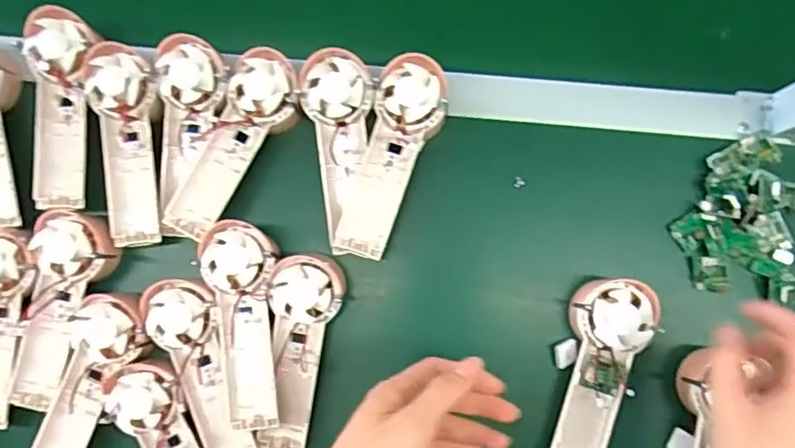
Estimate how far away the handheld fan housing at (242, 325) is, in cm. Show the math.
Edges: (238, 220), (237, 429)
Actual size ≈ 17.8 cm
Size in the image = √((238 − 237)² + (429 − 220)²) = 209 px
Focal length ≈ 600 px
Depth = focal length × actual size ÷ size in the image = 600 × 17.8 ÷ 209 = 51.1 cm
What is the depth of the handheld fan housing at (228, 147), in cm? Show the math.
Edges: (284, 55), (193, 240)
Actual size ≈ 18.0 cm
Size in the image = √((284 − 193)² + (240 − 55)²) = 206 px
Depth = focal length × actual size ÷ size in the image = 600 × 18.0 ÷ 206 = 52.4 cm
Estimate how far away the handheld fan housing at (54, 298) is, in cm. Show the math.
Edges: (87, 214), (19, 407)
Actual size ≈ 17.9 cm
Size in the image = √((87 − 19)² + (407 − 214)²) = 205 px
Depth = focal length × actual size ÷ size in the image = 600 × 17.9 ÷ 205 = 52.4 cm
